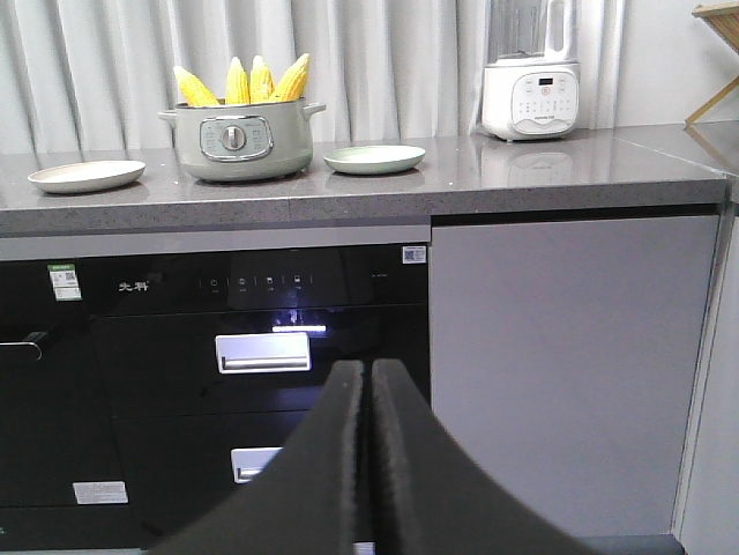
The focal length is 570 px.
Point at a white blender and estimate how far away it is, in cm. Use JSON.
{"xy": [532, 72], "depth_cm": 124.4}
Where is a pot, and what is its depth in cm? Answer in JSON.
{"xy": [229, 141], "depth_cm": 95.5}
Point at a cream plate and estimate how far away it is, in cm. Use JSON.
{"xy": [44, 179], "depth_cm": 104.3}
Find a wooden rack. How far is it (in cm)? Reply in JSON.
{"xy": [714, 17], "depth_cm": 130.9}
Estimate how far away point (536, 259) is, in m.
0.945
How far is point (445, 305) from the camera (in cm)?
97.7
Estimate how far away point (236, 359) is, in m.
1.019
